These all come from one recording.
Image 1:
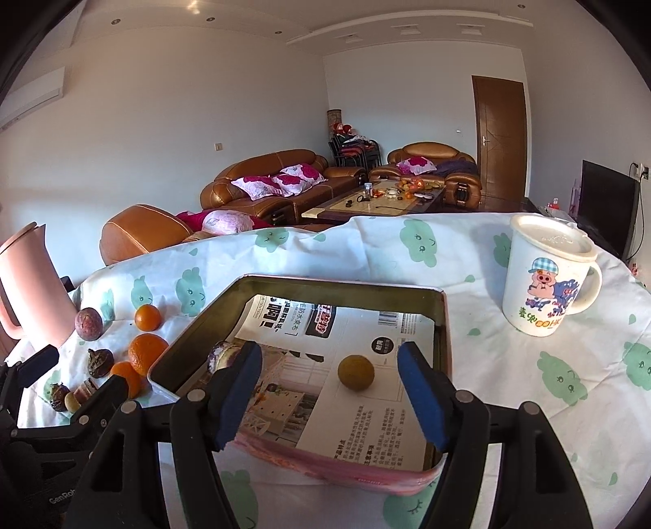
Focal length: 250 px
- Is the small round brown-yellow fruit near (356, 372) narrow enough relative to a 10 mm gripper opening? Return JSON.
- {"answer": false}
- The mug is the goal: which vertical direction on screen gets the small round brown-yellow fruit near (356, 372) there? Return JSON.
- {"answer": "up"}
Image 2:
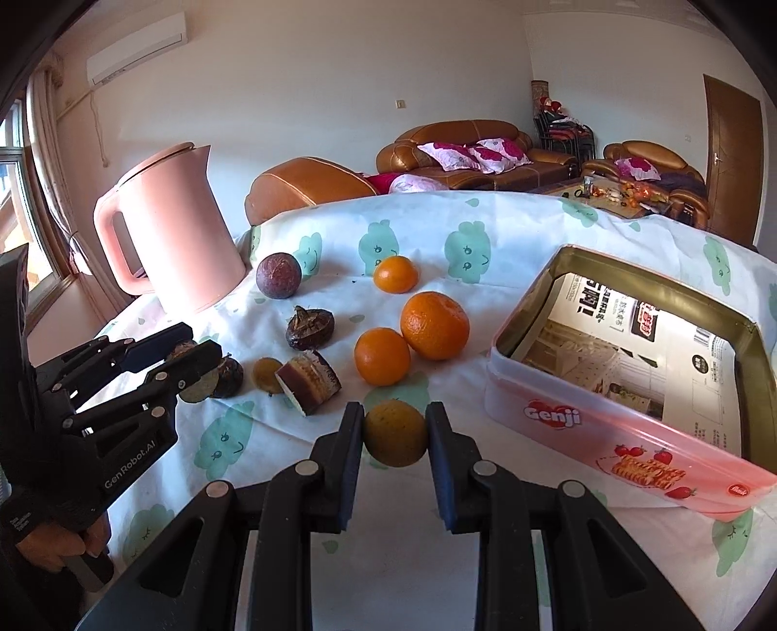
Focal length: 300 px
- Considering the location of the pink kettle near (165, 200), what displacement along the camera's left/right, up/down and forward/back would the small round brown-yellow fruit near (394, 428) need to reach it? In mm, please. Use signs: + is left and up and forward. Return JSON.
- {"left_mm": 265, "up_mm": 189, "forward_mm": 144}
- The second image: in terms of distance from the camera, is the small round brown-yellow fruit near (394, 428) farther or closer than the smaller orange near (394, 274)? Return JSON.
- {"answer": "closer"}
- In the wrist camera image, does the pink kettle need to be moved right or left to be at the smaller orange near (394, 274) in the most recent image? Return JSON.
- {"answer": "right"}
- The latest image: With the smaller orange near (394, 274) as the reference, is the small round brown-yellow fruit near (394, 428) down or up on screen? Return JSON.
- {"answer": "down"}
